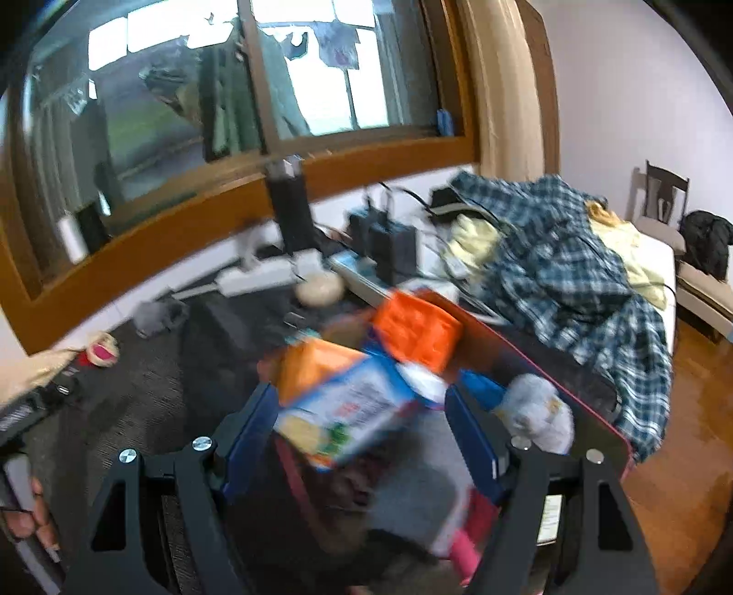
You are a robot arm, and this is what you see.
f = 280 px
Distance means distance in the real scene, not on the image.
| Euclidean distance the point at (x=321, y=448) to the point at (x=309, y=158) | 69.3 cm. |
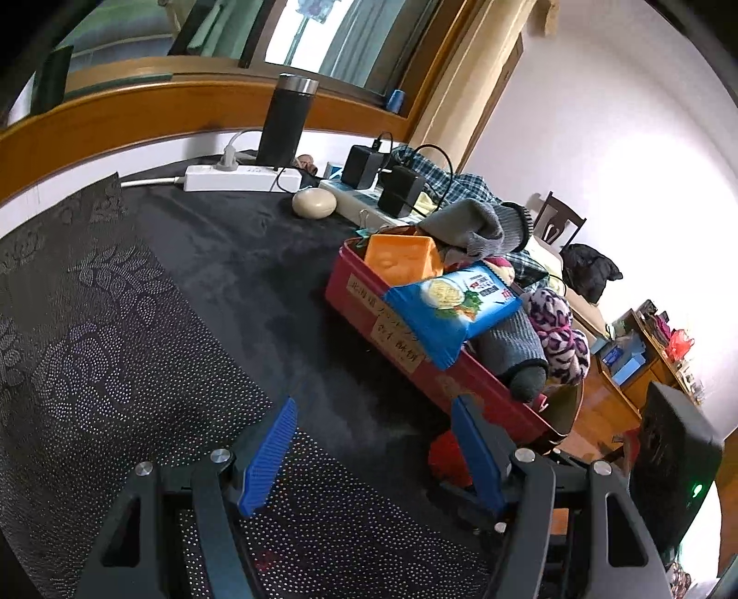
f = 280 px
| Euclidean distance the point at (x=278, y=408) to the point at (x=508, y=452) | 8.4 cm. |
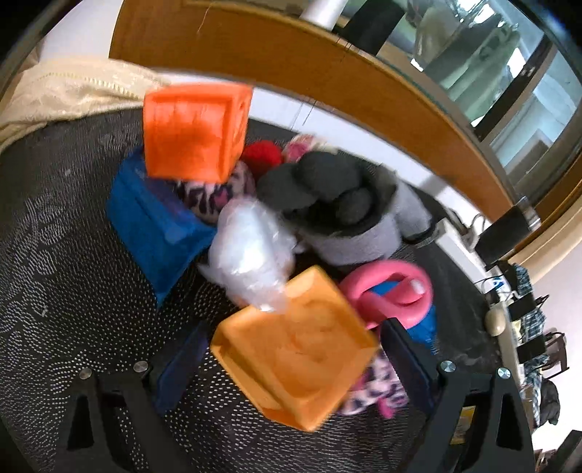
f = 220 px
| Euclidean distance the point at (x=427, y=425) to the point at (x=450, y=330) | 23.6 cm. |
